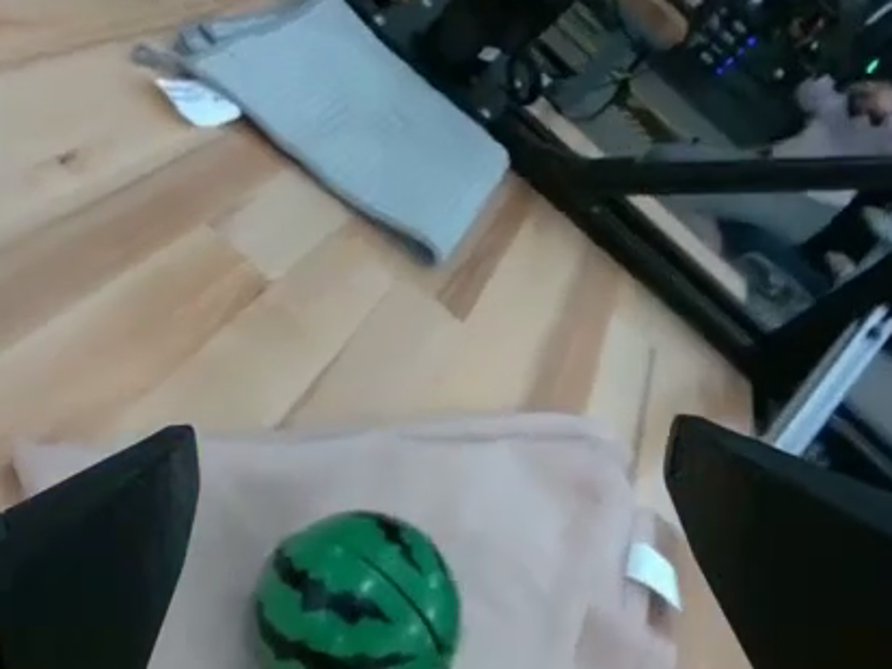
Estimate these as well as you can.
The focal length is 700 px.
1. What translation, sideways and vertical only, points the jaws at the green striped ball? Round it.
left by 1 cm, then down by 8 cm
